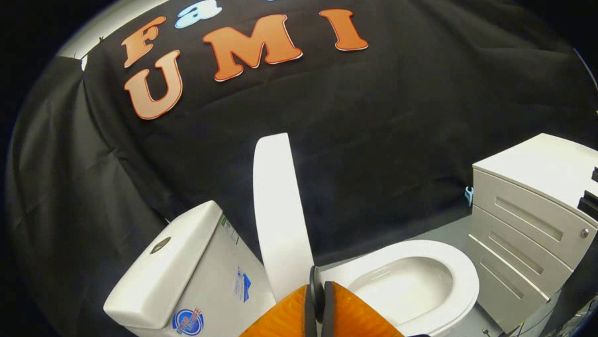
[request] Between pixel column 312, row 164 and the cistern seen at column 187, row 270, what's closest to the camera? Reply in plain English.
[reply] When pixel column 312, row 164 and the cistern seen at column 187, row 270 are compared by distance to the camera, the closer is the cistern seen at column 187, row 270.
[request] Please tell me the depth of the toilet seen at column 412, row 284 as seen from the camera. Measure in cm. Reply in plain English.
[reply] The distance from the camera to the toilet seen at column 412, row 284 is 49.3 cm.
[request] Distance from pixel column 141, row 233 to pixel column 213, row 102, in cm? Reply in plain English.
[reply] As the crow flies, pixel column 213, row 102 to pixel column 141, row 233 is 75.3 cm.
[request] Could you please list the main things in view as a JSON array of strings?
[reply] ["toilet", "drawer cabinet", "black cloth", "wall letters", "orange gripper fingers"]
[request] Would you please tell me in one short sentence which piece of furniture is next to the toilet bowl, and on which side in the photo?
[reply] A set of drawers is next to the toilet bowl, on its right.
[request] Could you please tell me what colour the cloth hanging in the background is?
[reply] Black
